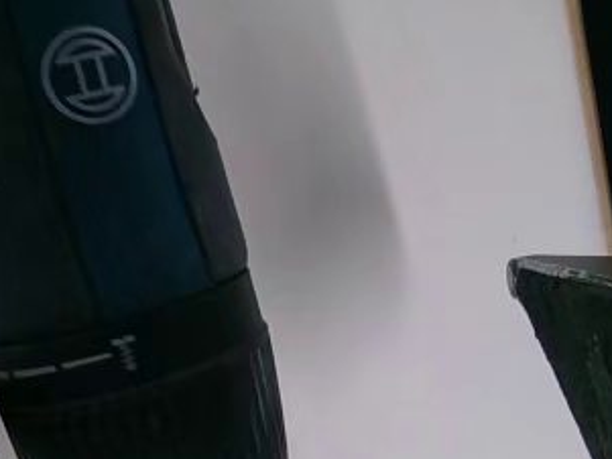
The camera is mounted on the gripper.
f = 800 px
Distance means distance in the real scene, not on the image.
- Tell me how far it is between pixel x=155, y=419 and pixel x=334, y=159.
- approximately 55 mm
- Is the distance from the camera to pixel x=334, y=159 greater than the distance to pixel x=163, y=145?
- yes
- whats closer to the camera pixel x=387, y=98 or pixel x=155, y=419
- pixel x=155, y=419
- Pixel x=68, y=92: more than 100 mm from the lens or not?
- no
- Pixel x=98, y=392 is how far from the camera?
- approximately 89 mm
